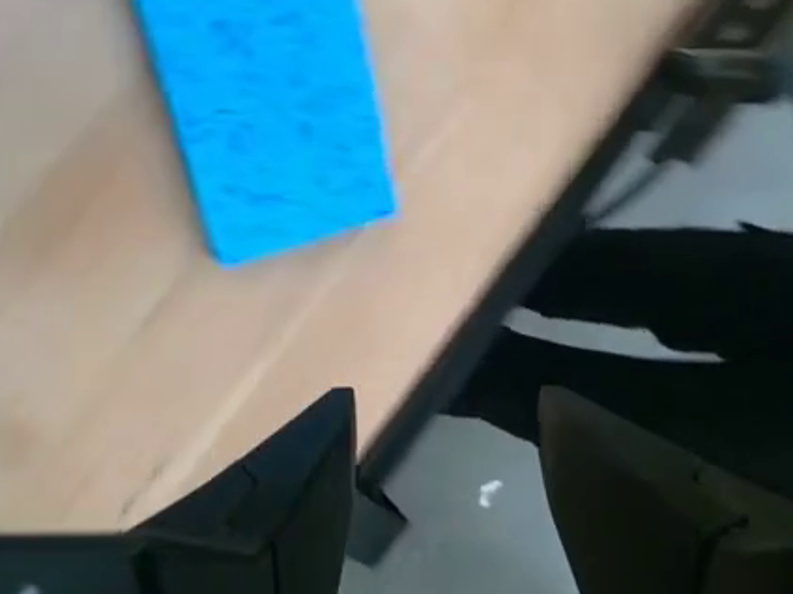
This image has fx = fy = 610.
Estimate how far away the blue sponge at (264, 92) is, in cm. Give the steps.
Real size ~ 6.4 cm
Endpoints: (172, 121), (367, 62)
Apparent size = sqrt((367 - 172)**2 + (121 - 62)**2) = 204 px
Distance from the camera = focal length * real size / apparent size = 610 * 6.4 / 204 = 19.1 cm
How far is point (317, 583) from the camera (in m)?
0.08
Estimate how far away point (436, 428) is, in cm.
27.7
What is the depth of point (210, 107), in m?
0.17
